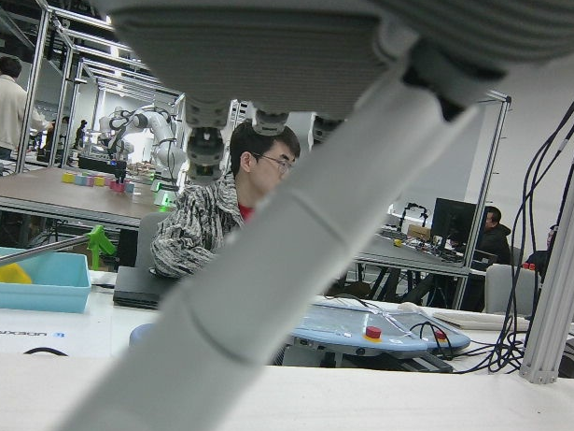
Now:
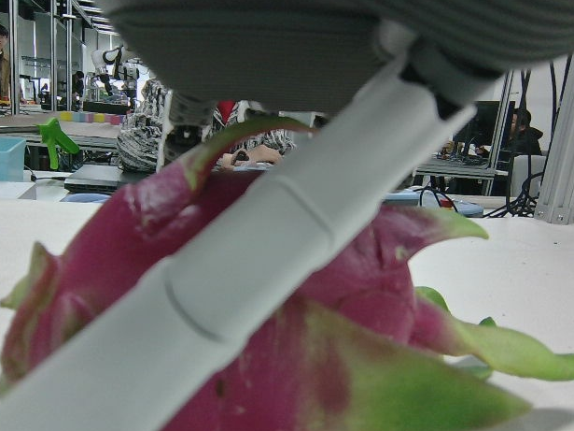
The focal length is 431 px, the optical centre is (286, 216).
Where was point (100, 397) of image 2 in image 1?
out of view
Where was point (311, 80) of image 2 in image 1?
on the gripper
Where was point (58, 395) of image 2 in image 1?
out of view
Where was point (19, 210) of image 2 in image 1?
hidden
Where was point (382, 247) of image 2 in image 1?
out of view
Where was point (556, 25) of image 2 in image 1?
on the gripper
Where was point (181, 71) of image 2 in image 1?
on the gripper
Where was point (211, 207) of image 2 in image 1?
out of view
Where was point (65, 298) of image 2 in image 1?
out of view
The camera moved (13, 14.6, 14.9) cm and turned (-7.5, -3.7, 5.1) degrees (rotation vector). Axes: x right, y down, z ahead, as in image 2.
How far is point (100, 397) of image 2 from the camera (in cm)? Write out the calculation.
Match in image 1: out of view, so can't triangulate
Depth ~ 6.3 cm
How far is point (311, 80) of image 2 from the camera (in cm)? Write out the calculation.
Match in image 1: it moves with the camera, so can't triangulate
Depth ~ 9.5 cm
